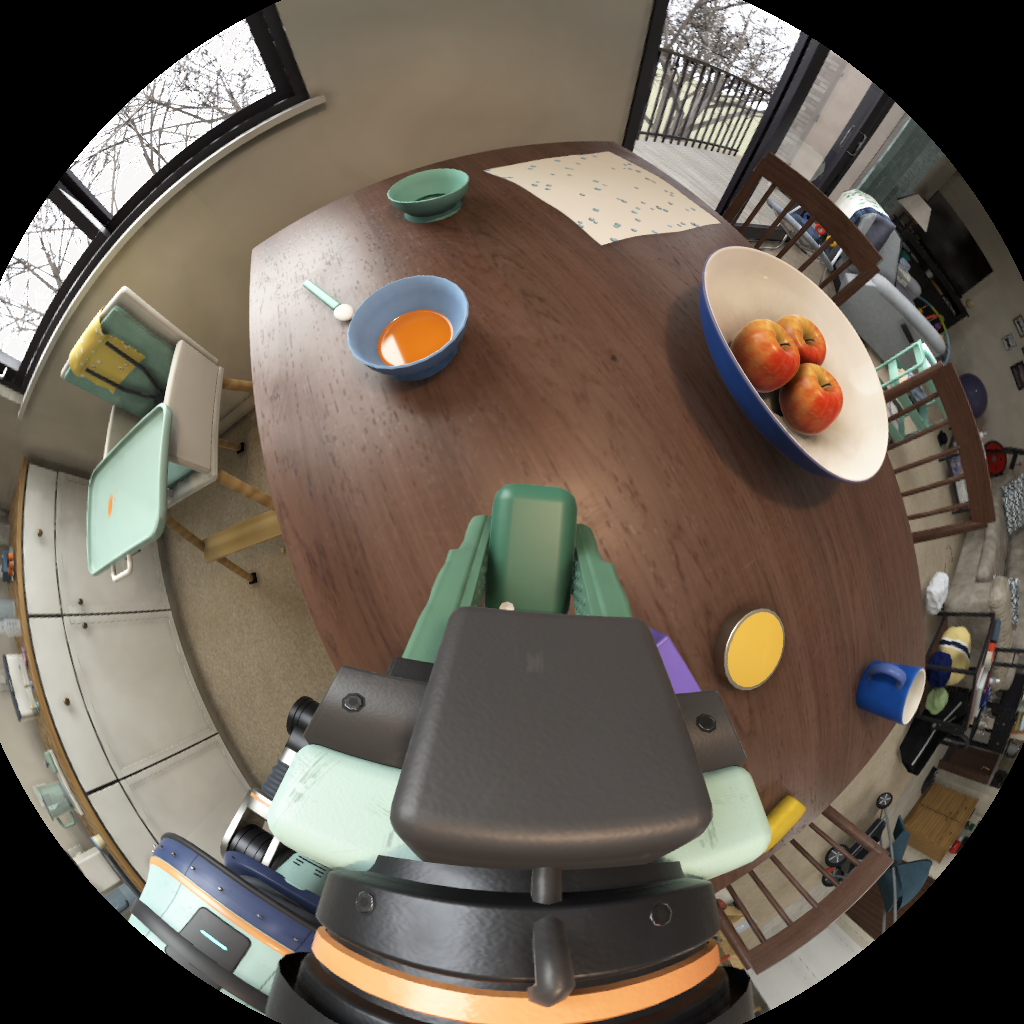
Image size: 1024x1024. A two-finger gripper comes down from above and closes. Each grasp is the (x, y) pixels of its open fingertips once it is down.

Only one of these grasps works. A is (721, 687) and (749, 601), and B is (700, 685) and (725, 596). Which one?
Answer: A

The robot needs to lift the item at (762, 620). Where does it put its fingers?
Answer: [[730, 688], [749, 602]]

